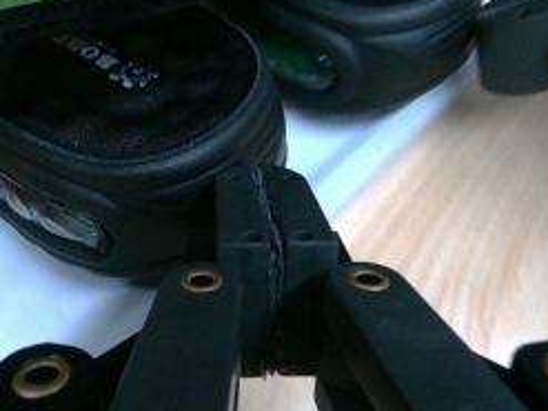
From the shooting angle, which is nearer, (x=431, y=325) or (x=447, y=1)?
(x=431, y=325)

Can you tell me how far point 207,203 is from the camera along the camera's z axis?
94 millimetres

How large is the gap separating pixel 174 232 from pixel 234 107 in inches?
1.20

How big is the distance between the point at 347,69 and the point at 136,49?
2.25 inches

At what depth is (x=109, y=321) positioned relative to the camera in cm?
10.8

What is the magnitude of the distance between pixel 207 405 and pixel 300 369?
0.127 ft

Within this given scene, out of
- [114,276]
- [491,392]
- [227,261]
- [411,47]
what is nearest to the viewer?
[491,392]

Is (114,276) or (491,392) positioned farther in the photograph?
(114,276)

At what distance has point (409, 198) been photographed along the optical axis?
154 mm

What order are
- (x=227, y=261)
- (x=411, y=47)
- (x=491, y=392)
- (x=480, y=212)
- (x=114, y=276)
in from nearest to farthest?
1. (x=491, y=392)
2. (x=227, y=261)
3. (x=114, y=276)
4. (x=411, y=47)
5. (x=480, y=212)

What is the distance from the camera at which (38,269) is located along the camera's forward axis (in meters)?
0.110

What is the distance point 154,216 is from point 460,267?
0.094m

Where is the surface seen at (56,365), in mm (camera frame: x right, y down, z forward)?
(-27, 20, 58)

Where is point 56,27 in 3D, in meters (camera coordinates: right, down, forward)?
(-0.042, -0.034, 0.089)

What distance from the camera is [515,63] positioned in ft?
0.452

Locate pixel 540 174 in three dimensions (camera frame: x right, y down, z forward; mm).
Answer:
(88, -10, 170)

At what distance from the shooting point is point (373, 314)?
2.67 inches

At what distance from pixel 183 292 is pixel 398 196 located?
100 mm

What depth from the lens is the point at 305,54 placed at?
0.453 ft

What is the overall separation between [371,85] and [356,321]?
0.288ft

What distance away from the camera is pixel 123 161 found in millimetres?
92

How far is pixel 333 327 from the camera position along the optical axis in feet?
0.238

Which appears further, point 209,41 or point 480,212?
point 480,212
